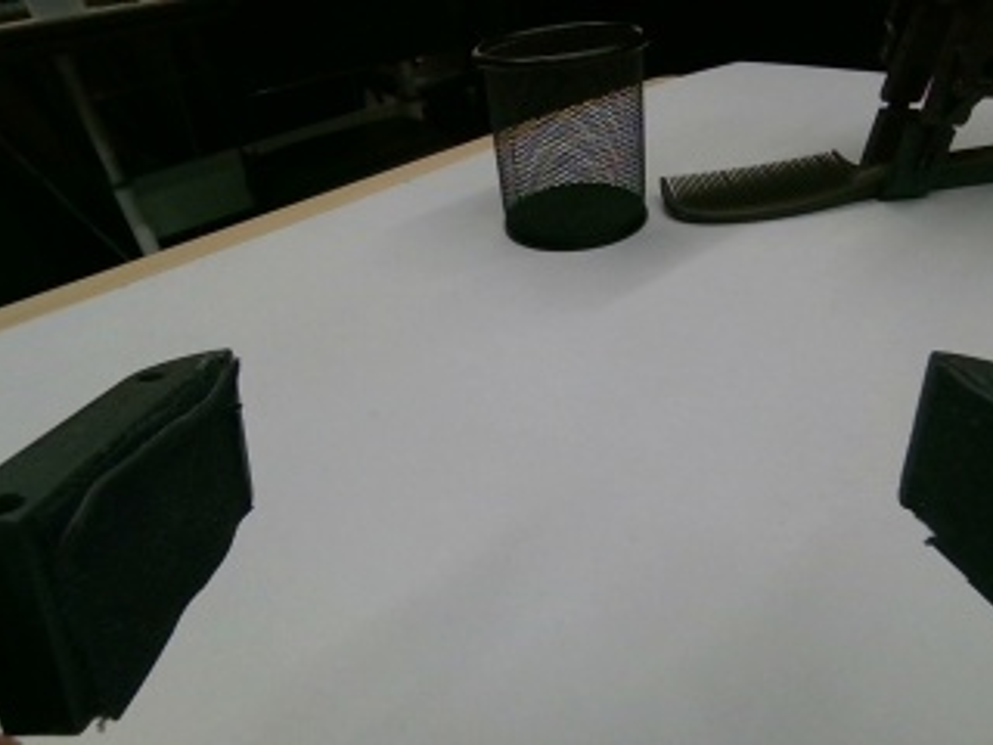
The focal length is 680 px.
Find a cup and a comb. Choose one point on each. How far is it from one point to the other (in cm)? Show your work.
Cup: at (563, 131), depth ≈ 33.9 cm
Comb: at (771, 184), depth ≈ 39.1 cm
Gap in the image plane ≈ 12.4 cm
Depth gap = 39.1 − 33.9 = 5.2 cm
Straight-line distance = √(gap in the image plane² + depth gap²) = √(12.4² + 5.2²) = 13.4 cm
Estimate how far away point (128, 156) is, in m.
1.476
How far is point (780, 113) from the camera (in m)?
0.547
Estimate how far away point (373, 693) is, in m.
0.171
